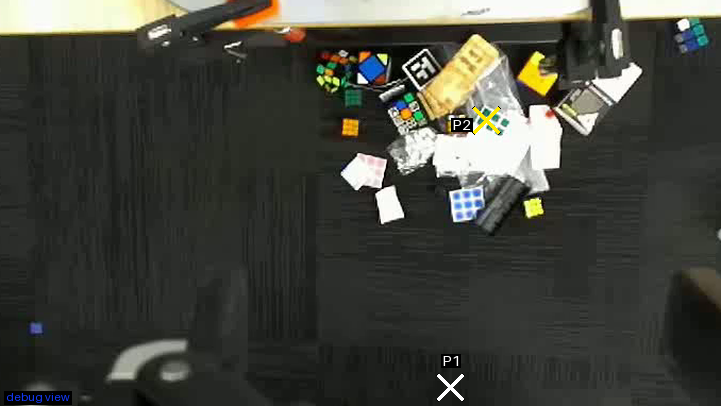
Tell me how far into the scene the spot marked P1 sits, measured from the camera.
159 centimeters.
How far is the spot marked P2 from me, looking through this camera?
151 centimeters.
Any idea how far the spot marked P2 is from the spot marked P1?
54 centimeters.
